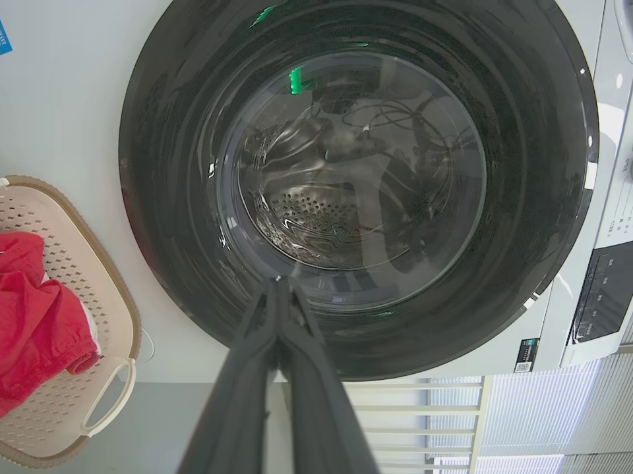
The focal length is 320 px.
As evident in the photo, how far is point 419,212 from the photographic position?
1.213ft

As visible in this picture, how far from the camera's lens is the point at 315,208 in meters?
0.389

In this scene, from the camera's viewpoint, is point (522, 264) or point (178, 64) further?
point (522, 264)

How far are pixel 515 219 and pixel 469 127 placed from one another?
0.100 m

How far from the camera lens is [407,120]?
0.329m

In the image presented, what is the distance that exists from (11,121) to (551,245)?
0.583m

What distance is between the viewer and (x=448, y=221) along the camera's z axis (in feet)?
1.182

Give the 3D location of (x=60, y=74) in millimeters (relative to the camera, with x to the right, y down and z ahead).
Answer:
(-259, -166, 294)

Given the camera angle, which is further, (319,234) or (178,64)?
(319,234)

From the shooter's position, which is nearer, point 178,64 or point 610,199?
point 178,64

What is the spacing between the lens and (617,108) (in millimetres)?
296

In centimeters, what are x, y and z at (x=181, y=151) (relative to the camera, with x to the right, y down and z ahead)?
(-13.0, -8.2, 29.9)

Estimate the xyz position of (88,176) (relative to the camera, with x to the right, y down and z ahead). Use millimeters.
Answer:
(-264, -70, 346)

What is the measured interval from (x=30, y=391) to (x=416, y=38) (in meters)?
0.490

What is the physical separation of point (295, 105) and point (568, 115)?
0.236m

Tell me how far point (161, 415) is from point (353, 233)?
0.599m

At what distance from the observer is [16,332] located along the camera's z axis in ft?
0.907

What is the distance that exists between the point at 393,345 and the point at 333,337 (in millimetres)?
72

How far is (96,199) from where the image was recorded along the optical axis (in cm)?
35.9

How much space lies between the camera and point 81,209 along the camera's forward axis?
0.368 metres

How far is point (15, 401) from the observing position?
0.279 m
